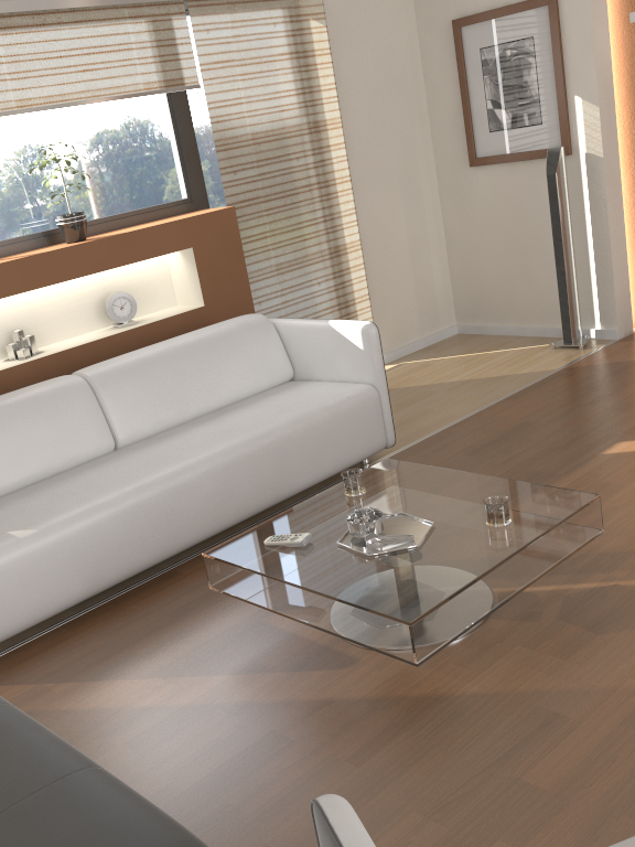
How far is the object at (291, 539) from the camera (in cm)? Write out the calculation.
Opposite edges: (264, 541), (311, 539)
Real size ≈ 14.9 cm
Apparent size = √((311 - 264)² + (541 - 539)²) = 47 px
Focal length ≈ 980 px
Depth = focal length · real size / apparent size = 980 · 14.9 / 47 = 310.7 cm
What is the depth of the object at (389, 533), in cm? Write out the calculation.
Opposite edges: (336, 544), (433, 524)
Real size ≈ 30.6 cm
Apparent size = √((433 - 336)² + (544 - 524)²) = 99 px
Depth = focal length · real size / apparent size = 980 · 30.6 / 99 = 302.9 cm
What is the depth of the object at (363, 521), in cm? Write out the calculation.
Opposite edges: (347, 522), (382, 522)
Real size ≈ 11.1 cm
Apparent size = 382 - 347 = 35 px
Depth = focal length · real size / apparent size = 980 · 11.1 / 35 = 310.8 cm
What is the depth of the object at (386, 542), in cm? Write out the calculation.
Opposite edges: (363, 546), (414, 538)
Real size ≈ 15.4 cm
Apparent size = √((414 - 363)² + (546 - 538)²) = 52 px
Depth = focal length · real size / apparent size = 980 · 15.4 / 52 = 290.2 cm
